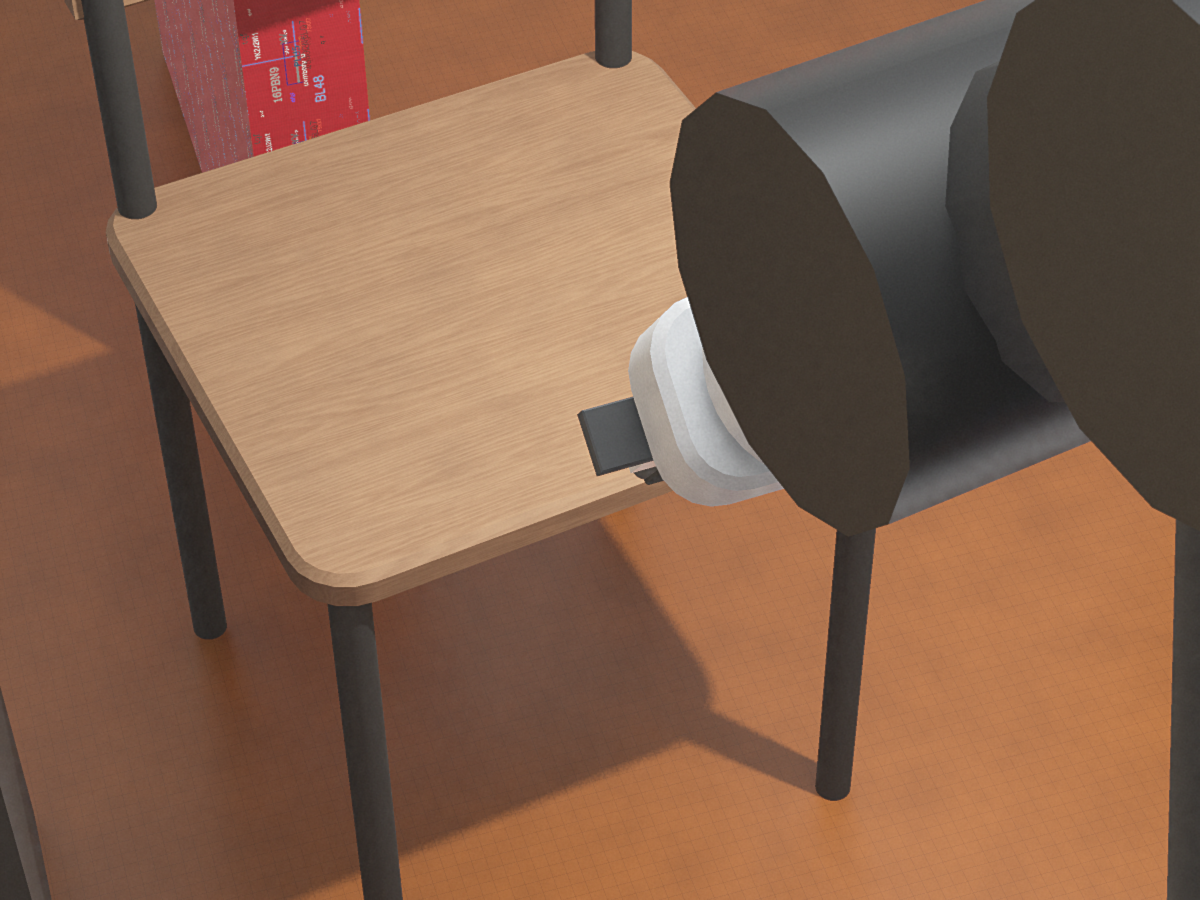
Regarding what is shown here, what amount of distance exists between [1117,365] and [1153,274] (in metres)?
0.024

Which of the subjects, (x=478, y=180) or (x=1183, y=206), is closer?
(x=1183, y=206)

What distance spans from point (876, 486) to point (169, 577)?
1783mm

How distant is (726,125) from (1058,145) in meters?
0.112

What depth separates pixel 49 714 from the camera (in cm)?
215.7

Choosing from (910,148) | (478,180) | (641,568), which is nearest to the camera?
(910,148)

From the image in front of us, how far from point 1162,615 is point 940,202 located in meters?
1.773

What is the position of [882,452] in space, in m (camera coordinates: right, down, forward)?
(0.055, 0.000, 0.522)

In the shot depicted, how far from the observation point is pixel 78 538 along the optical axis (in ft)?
7.519

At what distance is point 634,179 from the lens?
190.8 centimetres

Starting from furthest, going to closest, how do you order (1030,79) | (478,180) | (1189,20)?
(478,180), (1030,79), (1189,20)

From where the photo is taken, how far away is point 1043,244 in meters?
0.450

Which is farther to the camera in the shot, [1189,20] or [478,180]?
[478,180]

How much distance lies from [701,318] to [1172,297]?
0.577 feet

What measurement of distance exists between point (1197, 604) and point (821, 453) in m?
0.098

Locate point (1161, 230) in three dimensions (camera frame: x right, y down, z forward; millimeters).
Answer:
(88, -34, 416)

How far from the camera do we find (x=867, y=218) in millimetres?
501

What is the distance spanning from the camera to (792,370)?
547mm

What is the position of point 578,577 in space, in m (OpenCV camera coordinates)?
(-0.018, 0.108, 2.256)

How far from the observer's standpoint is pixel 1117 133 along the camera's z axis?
41.8 centimetres

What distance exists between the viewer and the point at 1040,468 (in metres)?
2.341

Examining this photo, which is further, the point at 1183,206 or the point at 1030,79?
the point at 1030,79

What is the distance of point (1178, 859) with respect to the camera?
1.714 feet
